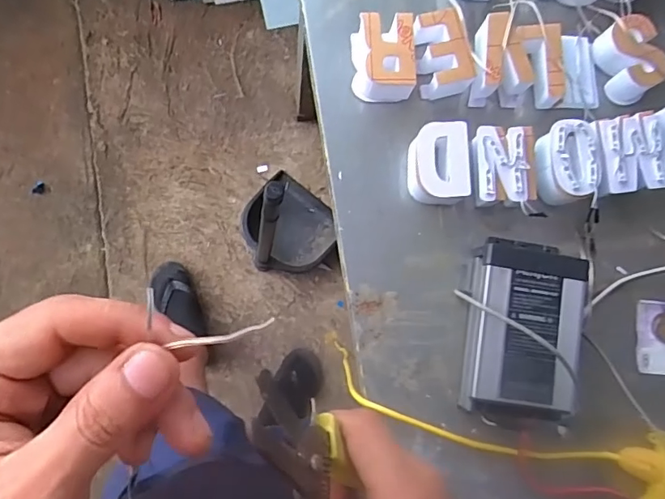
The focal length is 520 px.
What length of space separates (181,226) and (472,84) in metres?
0.95

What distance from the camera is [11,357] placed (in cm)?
16.5

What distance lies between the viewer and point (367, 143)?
61.9 cm

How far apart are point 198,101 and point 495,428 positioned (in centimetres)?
117.1

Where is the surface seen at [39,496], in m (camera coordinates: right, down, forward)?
(-0.085, 0.071, 0.151)

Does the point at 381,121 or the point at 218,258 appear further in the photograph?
the point at 218,258

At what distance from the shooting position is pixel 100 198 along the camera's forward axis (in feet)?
4.45

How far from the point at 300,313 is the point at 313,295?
0.196 feet

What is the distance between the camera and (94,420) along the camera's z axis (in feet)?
0.53

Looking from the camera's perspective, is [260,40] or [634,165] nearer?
[634,165]

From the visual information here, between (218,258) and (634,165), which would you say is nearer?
(634,165)

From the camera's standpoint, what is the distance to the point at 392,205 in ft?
1.98

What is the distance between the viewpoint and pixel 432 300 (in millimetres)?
593

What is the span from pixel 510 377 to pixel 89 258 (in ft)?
3.70

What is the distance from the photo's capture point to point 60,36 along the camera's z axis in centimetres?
139.0

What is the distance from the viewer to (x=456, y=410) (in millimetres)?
576

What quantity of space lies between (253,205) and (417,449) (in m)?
0.92

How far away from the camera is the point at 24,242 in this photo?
1.36 meters

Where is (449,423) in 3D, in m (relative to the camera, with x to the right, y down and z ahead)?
(0.129, 0.192, 0.577)

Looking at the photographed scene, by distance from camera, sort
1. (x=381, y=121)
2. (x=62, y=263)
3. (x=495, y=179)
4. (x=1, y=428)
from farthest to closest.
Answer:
(x=62, y=263) > (x=381, y=121) > (x=495, y=179) > (x=1, y=428)

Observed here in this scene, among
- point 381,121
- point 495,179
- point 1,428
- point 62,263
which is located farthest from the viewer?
point 62,263

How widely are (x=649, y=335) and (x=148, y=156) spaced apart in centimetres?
120.3

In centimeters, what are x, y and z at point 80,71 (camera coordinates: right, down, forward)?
(-66.9, -47.2, 138.9)
